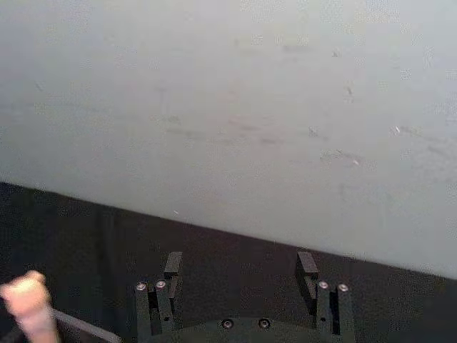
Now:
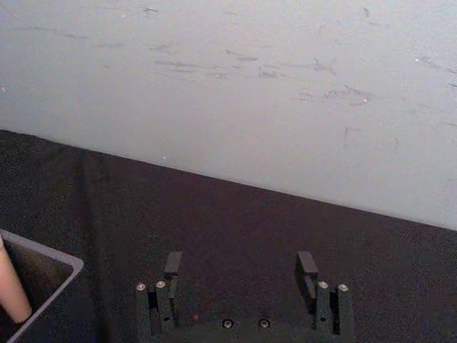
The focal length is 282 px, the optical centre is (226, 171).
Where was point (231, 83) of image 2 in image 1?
[235, 148]
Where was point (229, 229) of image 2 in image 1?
[237, 284]
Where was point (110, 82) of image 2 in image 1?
[126, 147]
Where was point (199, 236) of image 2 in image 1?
[210, 292]
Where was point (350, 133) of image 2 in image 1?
[345, 190]
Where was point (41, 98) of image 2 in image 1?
[64, 160]
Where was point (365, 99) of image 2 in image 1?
[355, 161]
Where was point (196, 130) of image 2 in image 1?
[204, 188]
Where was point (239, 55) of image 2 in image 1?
[242, 125]
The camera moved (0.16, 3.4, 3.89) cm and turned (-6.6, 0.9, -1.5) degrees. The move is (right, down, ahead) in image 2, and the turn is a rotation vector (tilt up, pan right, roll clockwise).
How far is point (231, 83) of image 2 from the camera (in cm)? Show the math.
Match in image 1: (235, 148)
Lens distortion: small
Without the rotation = (235, 148) rotated by (6.6, -0.9, 1.5) degrees = (232, 115)
Parallax in y = 115 - 83 = 32 px
Pixels from centre = 115 - 171 = -56 px
Depth = (focal length * move down - pixels from centre * move ahead) / parallax = (282 * 3.4 - (-56) * 3.89) / 32 = (958.8 - (-217.84)) / 32 = 1176.64 / 32 = 36.8 cm
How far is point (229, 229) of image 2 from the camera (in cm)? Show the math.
Match in image 1: (237, 284)
Lens distortion: small
Without the rotation = (237, 284) rotated by (6.6, -0.9, 1.5) degrees = (230, 248)
Parallax in y = 248 - 229 = 19 px
Pixels from centre = 248 - 171 = 77 px
Depth = (focal length * move down - pixels from centre * move ahead) / parallax = (282 * 3.4 - 77 * 3.89) / 19 = (958.8 - 299.53) / 19 = 659.27 / 19 = 34.7 cm
